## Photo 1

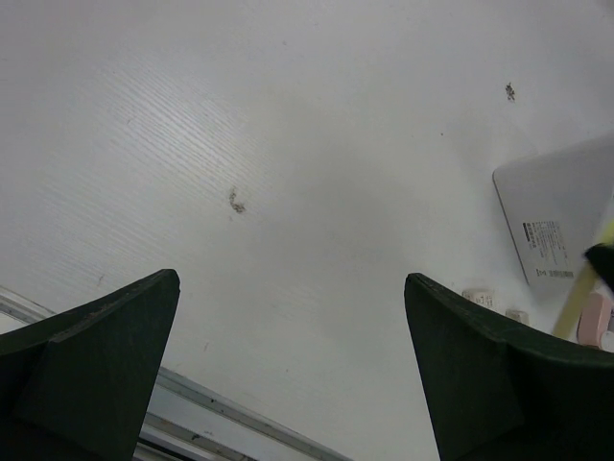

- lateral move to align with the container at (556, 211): right: 0.253 metres
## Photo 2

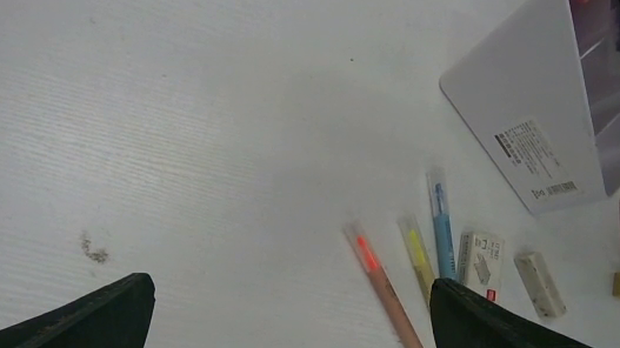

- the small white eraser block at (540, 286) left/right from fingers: right: 0.188 metres
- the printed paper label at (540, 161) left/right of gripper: right
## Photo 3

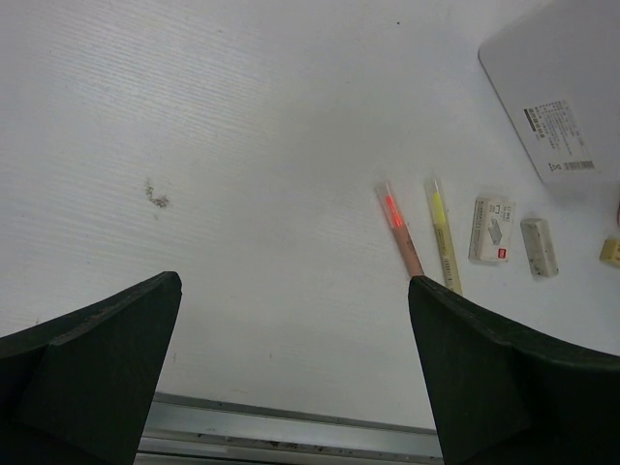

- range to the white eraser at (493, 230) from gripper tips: 0.240 metres
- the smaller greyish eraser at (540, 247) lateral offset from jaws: right: 0.214 metres
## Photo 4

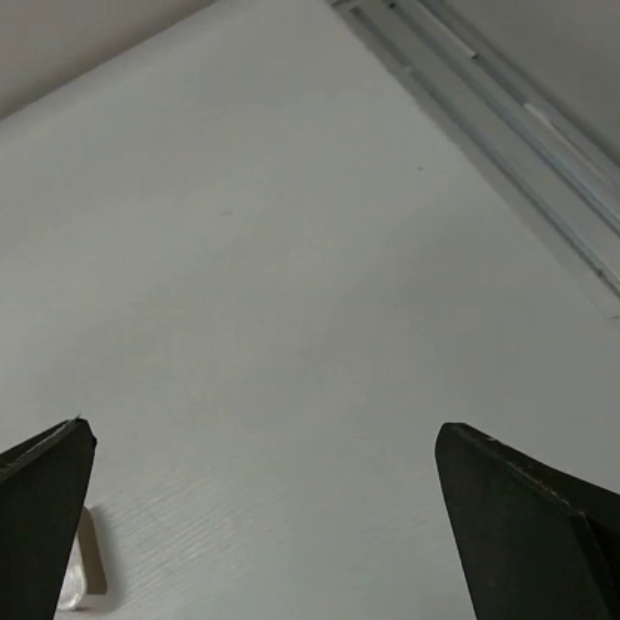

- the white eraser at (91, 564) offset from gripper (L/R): left: 0.104 metres
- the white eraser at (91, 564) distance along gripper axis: 0.054 metres
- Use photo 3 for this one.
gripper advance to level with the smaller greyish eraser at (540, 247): 0.126 metres
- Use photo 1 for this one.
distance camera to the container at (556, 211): 0.363 metres
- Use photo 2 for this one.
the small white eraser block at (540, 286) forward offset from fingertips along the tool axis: 0.113 metres
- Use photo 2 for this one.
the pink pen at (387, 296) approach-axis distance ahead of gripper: 0.092 metres
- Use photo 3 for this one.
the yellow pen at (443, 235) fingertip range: 0.210 metres
